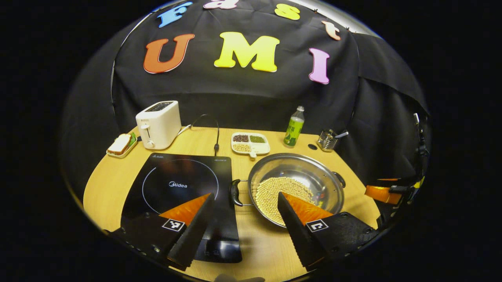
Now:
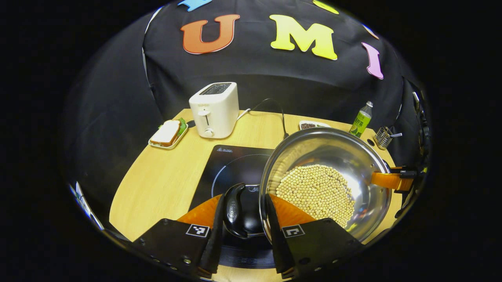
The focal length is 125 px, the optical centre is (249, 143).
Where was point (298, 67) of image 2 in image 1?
[236, 83]
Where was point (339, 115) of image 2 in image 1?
[277, 125]
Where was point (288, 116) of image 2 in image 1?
[224, 130]
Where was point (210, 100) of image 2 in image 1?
[150, 116]
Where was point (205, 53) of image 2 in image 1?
[159, 73]
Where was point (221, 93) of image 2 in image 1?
[161, 110]
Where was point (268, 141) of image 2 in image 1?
[200, 150]
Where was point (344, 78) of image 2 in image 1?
[283, 89]
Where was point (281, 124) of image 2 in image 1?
[215, 136]
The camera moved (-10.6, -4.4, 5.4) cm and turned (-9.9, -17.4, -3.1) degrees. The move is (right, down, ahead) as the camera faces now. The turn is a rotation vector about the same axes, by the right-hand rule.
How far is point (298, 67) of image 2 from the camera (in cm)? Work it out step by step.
In image 1: (236, 83)
Lens distortion: too large to triangulate
Depth ≈ 43.5 cm
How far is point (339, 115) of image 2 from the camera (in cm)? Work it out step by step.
In image 1: (277, 125)
Lens distortion: too large to triangulate
Depth ≈ 58.4 cm
